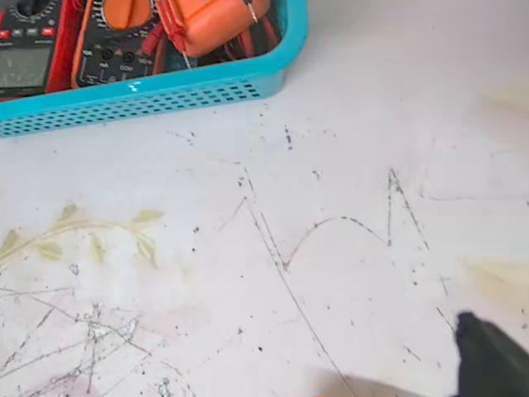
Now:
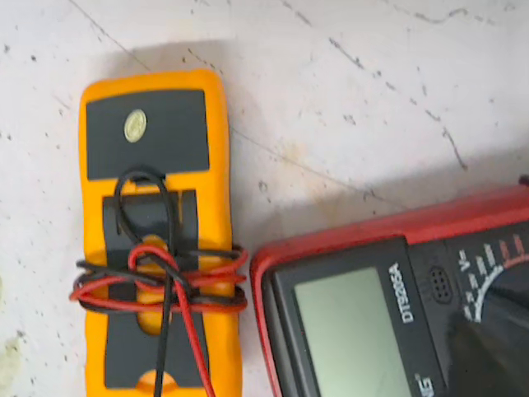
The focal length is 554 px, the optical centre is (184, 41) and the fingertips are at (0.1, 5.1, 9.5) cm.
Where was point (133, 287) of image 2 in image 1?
out of view
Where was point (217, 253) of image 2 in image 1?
out of view
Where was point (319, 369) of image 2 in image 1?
out of view
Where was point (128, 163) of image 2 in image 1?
out of view
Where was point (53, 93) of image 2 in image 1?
[271, 387]
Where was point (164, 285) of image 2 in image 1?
out of view
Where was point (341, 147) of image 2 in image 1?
out of view
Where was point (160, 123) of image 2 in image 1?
out of view
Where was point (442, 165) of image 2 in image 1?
out of view
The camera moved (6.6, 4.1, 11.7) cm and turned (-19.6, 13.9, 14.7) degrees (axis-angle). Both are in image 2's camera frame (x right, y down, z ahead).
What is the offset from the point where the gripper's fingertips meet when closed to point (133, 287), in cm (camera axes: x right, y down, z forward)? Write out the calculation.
Same point in image 1: out of view, so can't triangulate
Depth ≈ 23.4 cm
Right of the camera ≈ -2.2 cm
Down from the camera ≈ 9.7 cm
Offset = (right, down, depth) - fingertips = (-2.2, 9.7, 23.4) - (0.1, 5.1, 9.5) = (-2.3, 4.6, 13.9) cm
Between the fingers? no
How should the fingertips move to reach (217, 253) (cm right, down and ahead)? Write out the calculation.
Same point in image 1: out of view, so can't triangulate
Depth ≈ 23.1 cm
Right of the camera ≈ 1.4 cm
Down from the camera ≈ 8.2 cm
Offset = (right, down, depth) - fingertips = (1.4, 8.2, 23.1) - (0.1, 5.1, 9.5) = (1.3, 3.1, 13.6) cm
Between the fingers? no
